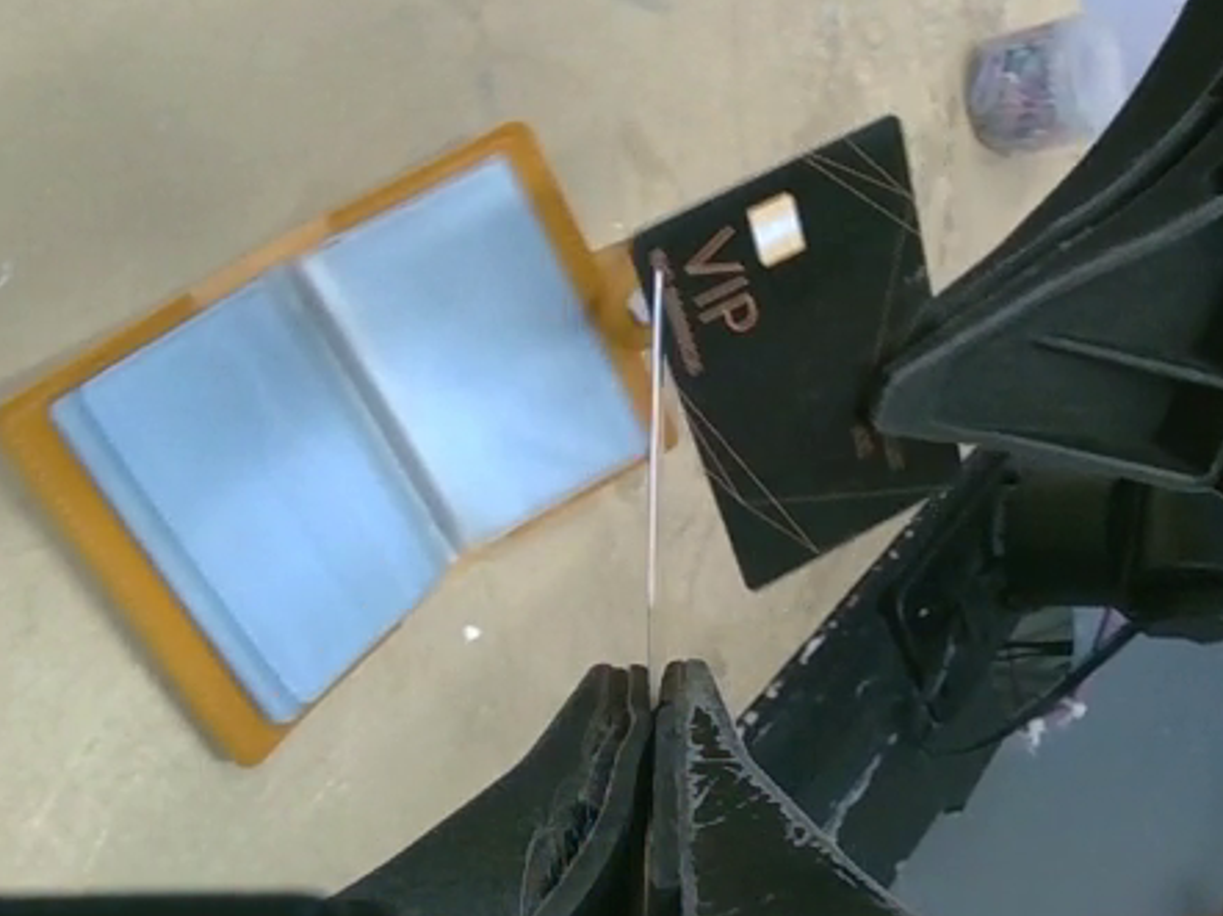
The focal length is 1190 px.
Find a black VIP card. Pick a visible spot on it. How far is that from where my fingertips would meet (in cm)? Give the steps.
Where the fingertips would meet: pixel (655, 689), depth ≈ 14.8 cm
Black VIP card: pixel (792, 261), depth ≈ 21.2 cm
Ahead = object depth - fingertip depth = 21.2 - 14.8 = 6.4 cm
Right of the fingertips ≈ 2.1 cm
Down from the fingertips ≈ -6.5 cm
Straight-line distance = √(ahead² + right² + down²) = √(6.4² + 2.1² + (-6.5)²) = 9.4 cm
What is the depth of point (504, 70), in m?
0.36
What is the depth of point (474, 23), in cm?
35.5
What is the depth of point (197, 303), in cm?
28.9
